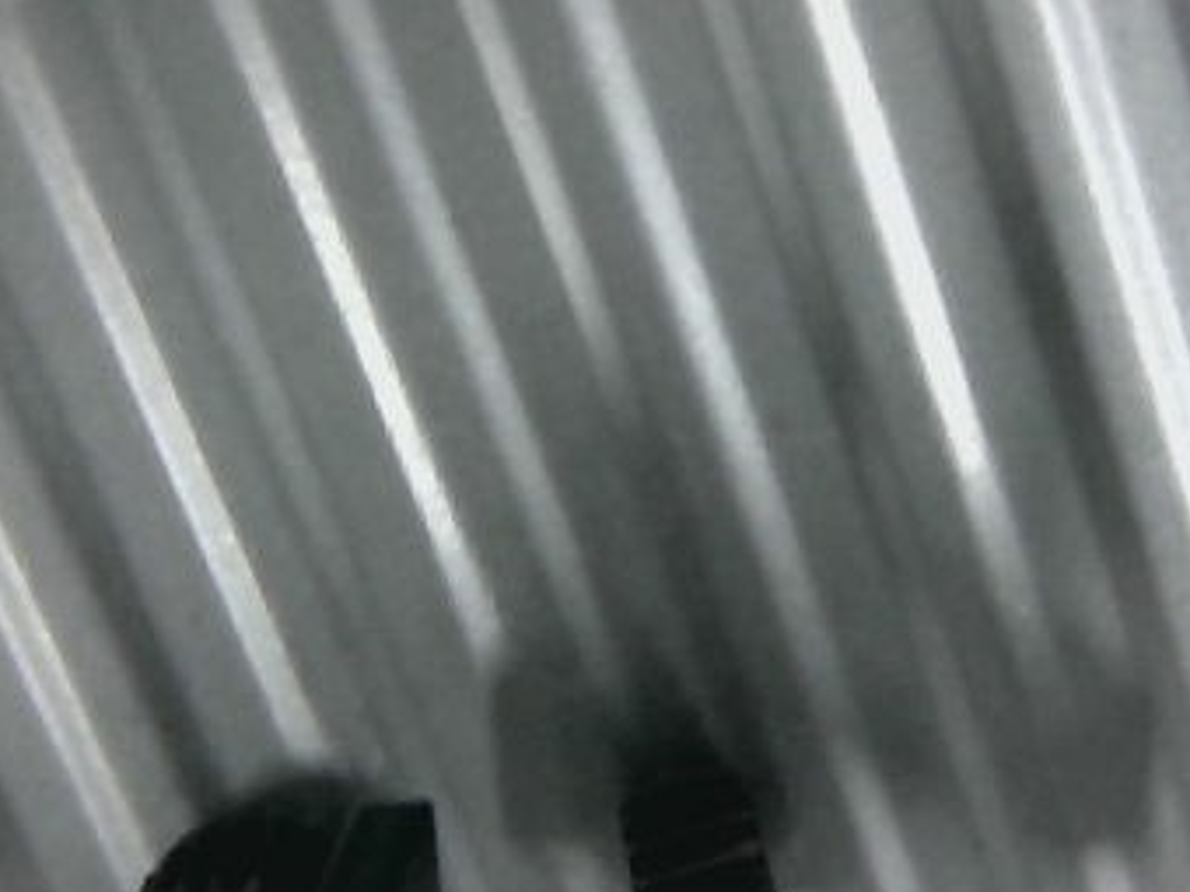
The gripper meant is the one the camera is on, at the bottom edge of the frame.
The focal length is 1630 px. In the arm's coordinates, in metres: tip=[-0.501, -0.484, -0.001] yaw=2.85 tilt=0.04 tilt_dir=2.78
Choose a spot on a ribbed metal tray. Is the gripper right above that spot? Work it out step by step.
Ribbed metal tray: pixel (491, 110)
Where the gripper would land: (838, 845)
Gap right in the image ≈ -0.030 m
Gap up in the image ≈ 0.073 m
Image right, in the arm's axes = (cos(yaw), sin(yaw)) = (cos(2.85), sin(2.85)) = (-0.958, 0.287)
Image up, in the arm's axes = (-sin(yaw), cos(yaw)) = (-0.287, -0.958)
Move = gap right × image right + gap up × image up = -0.030 × (-0.958, 0.287) + 0.073 × (-0.287, -0.958) = (0.008, -0.079) m
New position = tip + move = (-0.501, -0.484) + (0.008, -0.079) = (-0.493, -0.563) m
Distance to move = √(0.008² + (-0.079)²) = 0.079 m
Lined up (within 0.02 m)? 0.079 ≥ 0.02, so no
